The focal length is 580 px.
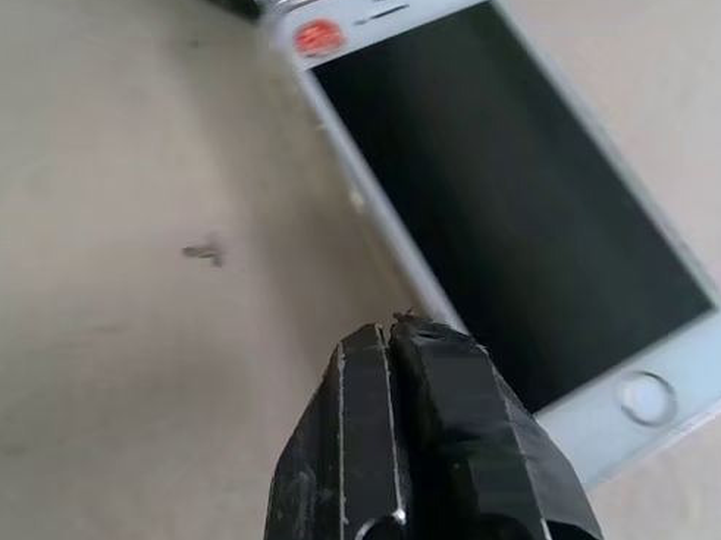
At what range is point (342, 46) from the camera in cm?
13.6

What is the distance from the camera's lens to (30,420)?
10.8cm

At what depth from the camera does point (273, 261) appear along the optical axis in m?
0.128

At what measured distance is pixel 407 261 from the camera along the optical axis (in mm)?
121

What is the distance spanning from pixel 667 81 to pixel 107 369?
6.26 inches

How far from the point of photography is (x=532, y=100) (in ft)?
0.456

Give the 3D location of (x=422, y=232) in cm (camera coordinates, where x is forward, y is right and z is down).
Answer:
(12.2, 1.3, -0.8)

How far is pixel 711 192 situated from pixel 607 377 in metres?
0.067

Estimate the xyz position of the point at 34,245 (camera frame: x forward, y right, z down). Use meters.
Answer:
(0.120, -0.070, -0.005)

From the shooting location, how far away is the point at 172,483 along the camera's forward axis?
108mm

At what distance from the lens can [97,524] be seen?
104 millimetres

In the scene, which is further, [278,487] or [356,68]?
[356,68]

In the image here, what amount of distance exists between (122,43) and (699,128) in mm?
150

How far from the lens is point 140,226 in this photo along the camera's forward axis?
0.411 feet

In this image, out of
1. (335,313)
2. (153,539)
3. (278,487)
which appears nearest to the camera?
(278,487)

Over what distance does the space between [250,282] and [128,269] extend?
2.6cm

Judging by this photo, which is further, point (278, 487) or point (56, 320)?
point (56, 320)

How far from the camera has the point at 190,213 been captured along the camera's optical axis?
0.421 feet

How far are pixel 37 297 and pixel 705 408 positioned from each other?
139mm

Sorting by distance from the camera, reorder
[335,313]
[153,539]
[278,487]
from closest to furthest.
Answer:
[278,487], [153,539], [335,313]

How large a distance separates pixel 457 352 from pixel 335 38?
0.297 ft

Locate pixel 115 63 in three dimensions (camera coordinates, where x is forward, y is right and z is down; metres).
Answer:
(0.137, -0.059, -0.049)
